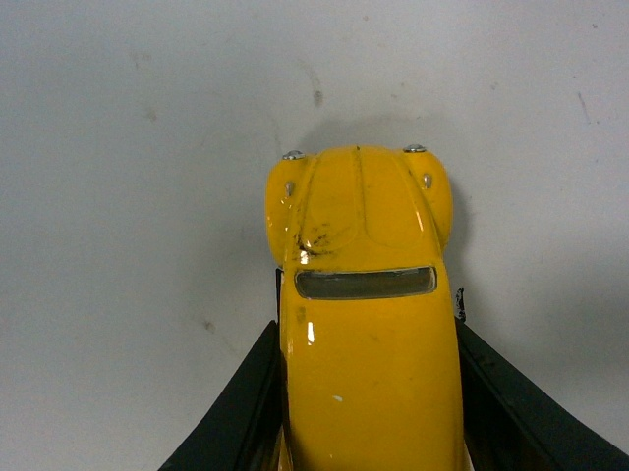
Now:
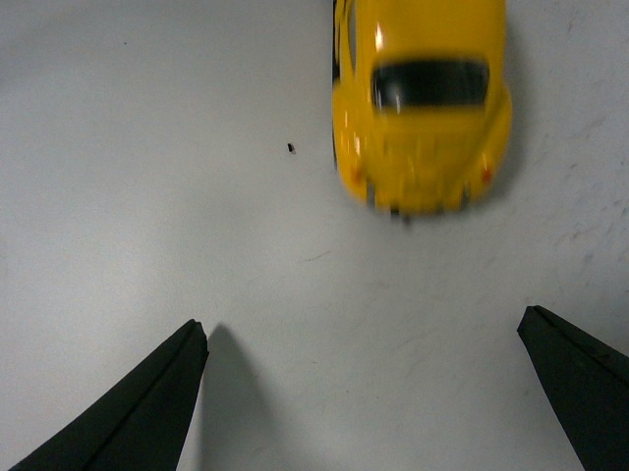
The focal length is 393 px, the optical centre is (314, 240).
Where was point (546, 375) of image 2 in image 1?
on the gripper
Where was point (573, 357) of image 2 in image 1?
on the gripper
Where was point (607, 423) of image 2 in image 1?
on the gripper
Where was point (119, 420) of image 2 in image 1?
on the gripper
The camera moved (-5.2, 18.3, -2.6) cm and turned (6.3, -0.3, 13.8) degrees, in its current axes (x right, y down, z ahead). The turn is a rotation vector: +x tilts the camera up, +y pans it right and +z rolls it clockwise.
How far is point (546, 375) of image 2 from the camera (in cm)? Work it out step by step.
In image 1: it moves with the camera, so can't triangulate
Depth by eye ≈ 8.8 cm
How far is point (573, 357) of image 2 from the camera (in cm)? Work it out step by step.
In image 1: it moves with the camera, so can't triangulate
Depth by eye ≈ 8.0 cm
